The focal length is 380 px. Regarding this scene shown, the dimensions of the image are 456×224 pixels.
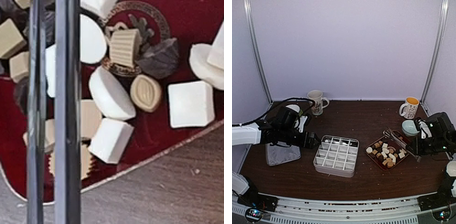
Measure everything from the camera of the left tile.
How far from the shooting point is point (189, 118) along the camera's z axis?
229 mm

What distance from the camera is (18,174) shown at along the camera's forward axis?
10.06 inches

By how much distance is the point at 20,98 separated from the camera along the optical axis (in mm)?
248

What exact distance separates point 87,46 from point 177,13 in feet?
0.22

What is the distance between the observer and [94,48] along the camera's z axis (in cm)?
24.9

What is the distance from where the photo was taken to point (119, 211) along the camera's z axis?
25.4 centimetres

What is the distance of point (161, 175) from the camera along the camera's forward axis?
251 mm

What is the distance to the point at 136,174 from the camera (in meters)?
0.25

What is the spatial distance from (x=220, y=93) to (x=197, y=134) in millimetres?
33

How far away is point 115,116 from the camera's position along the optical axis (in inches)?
9.35

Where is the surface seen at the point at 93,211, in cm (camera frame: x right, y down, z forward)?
(-1.2, 7.0, 25.7)

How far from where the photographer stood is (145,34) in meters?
0.26

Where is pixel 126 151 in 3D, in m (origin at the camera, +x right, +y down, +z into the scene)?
(0.010, 0.026, 0.250)

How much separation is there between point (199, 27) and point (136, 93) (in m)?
0.07

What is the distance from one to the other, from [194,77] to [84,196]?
0.11 m

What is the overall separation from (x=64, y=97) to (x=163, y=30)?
0.582 feet

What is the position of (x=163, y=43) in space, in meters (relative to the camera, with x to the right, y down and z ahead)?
(0.035, -0.044, 0.243)
